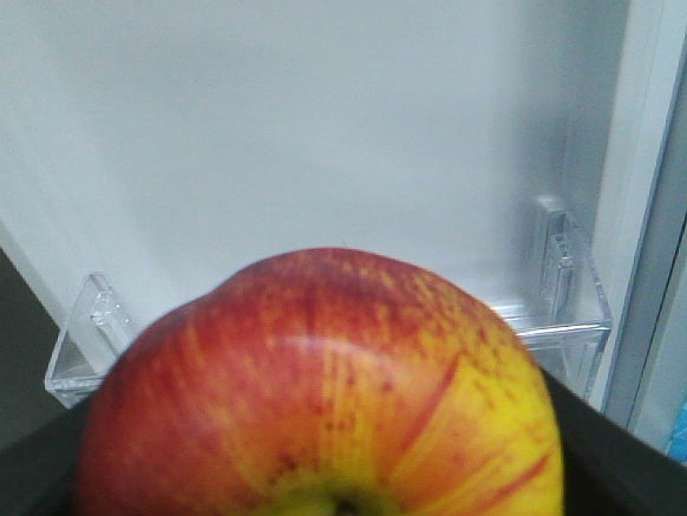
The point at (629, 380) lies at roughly 358 millimetres from the camera.
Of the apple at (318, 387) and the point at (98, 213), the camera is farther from the point at (98, 213).
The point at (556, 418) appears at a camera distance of 86 millimetres.
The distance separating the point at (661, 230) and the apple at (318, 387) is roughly 254 millimetres.
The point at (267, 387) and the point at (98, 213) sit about 290 millimetres from each other.
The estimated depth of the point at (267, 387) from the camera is 72 millimetres.
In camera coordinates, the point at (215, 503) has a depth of 65 millimetres.
